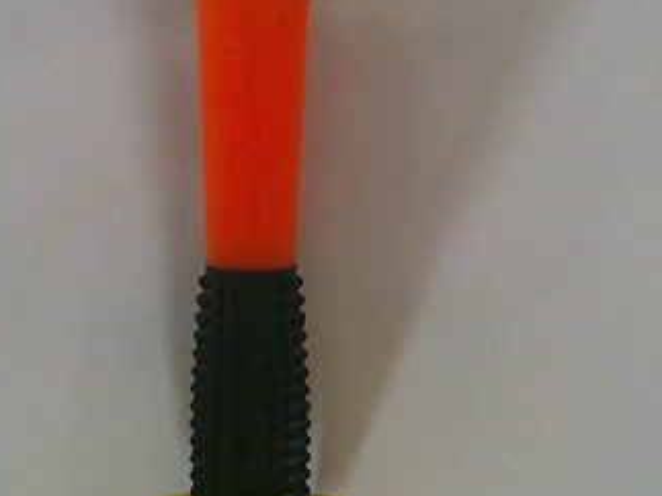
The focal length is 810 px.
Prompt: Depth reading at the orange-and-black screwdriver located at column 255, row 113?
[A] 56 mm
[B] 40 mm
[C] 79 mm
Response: C

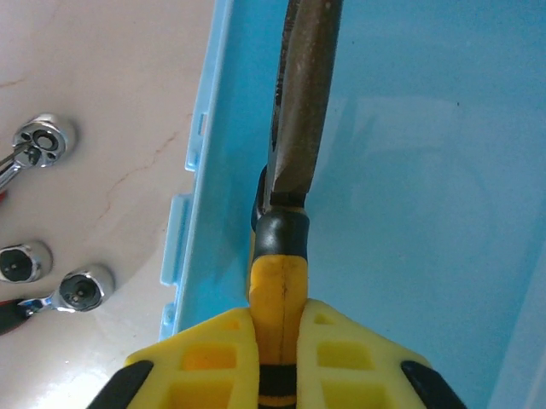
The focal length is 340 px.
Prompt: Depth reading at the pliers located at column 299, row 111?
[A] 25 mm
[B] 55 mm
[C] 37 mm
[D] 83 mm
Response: D

